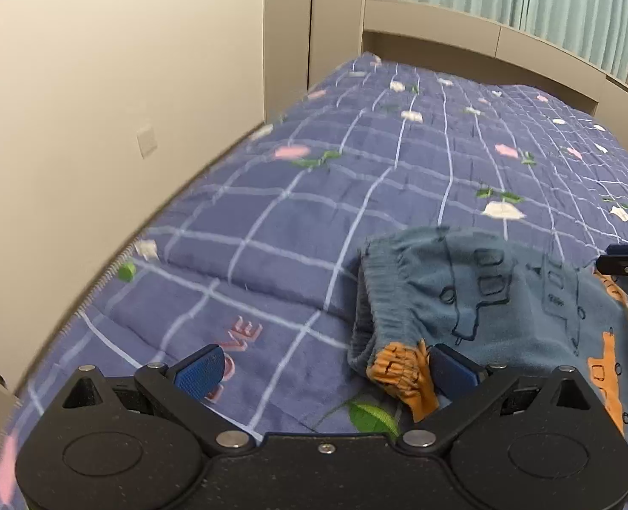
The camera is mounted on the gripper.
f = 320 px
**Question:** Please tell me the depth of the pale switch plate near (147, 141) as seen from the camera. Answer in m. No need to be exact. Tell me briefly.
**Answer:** 0.99m or so.

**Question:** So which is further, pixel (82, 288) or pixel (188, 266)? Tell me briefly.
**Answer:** Pixel (82, 288), I'd say.

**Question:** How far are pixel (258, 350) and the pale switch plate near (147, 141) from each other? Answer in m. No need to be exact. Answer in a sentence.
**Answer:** I get 1.11m.

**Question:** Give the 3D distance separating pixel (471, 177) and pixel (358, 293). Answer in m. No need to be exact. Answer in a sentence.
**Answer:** That's roughly 0.26m.

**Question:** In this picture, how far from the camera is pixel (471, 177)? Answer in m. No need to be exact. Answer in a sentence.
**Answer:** The depth is 0.35m.

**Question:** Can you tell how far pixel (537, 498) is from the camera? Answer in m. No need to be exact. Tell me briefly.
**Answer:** About 0.03m.

